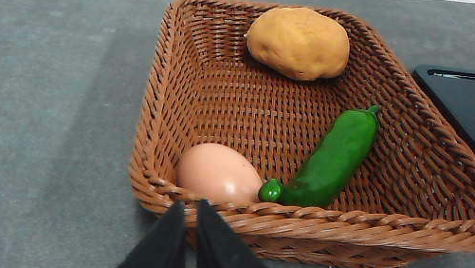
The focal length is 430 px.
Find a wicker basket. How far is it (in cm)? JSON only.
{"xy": [165, 119], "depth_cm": 27.1}
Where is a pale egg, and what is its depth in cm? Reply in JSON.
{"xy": [217, 173], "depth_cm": 24.9}
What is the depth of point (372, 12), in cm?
63.6
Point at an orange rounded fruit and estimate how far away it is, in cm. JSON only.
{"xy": [298, 43], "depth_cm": 37.2}
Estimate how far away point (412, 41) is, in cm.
55.6
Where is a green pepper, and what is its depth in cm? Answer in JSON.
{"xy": [332, 161], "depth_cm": 27.4}
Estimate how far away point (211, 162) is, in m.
0.256
